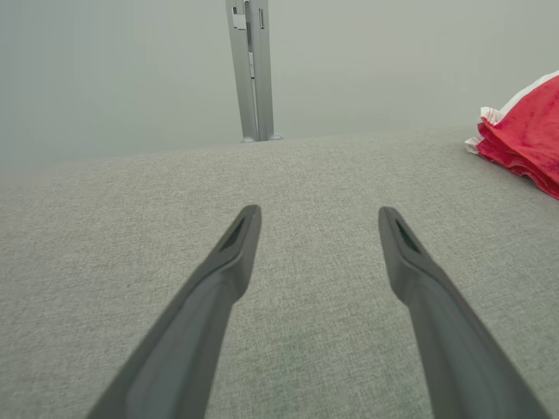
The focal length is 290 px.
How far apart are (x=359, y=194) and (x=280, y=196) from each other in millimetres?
70

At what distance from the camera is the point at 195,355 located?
0.061 metres

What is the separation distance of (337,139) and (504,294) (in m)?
0.257

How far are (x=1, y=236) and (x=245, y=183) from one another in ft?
0.632

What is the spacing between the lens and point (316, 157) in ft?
1.030

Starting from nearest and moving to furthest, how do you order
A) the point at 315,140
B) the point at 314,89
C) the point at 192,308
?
the point at 192,308, the point at 315,140, the point at 314,89

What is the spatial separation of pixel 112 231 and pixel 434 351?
229 mm

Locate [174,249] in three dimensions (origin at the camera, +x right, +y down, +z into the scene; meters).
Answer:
(-0.072, 0.028, 0.207)

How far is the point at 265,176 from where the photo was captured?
0.921ft

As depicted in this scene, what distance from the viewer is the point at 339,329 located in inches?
6.01

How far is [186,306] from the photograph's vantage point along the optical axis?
68 millimetres

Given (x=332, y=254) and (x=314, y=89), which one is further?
(x=314, y=89)

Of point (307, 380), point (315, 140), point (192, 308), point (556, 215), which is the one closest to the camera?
point (192, 308)

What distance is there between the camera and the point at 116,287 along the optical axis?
0.605ft

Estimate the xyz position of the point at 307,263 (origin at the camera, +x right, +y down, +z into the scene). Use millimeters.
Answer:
(19, 36, 189)

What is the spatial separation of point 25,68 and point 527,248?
0.776 m

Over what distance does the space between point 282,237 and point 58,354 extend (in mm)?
139

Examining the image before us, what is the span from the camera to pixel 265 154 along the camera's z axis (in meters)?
0.330

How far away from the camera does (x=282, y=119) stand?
67.8 cm

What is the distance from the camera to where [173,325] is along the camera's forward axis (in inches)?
2.51

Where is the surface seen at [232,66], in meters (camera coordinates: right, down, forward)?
(-0.097, -0.299, 0.589)

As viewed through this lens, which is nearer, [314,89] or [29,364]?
[29,364]

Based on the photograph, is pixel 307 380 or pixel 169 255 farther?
pixel 169 255
